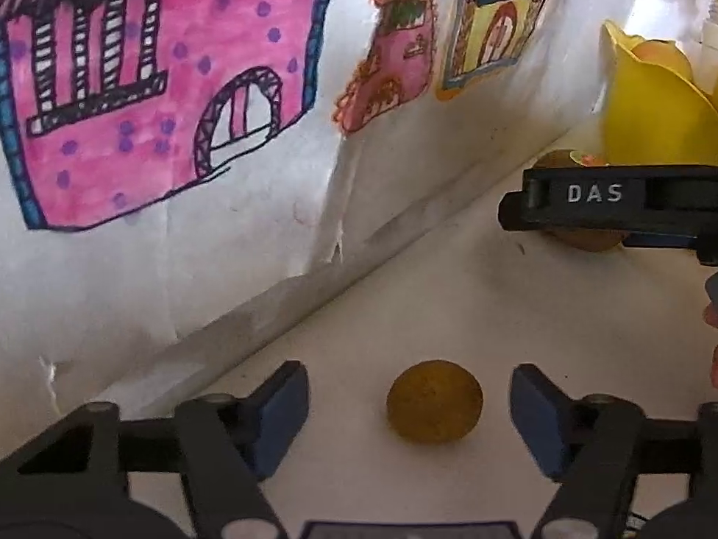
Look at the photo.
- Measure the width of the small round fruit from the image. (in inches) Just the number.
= 1.2
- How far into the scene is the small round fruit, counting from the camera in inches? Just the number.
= 6.3
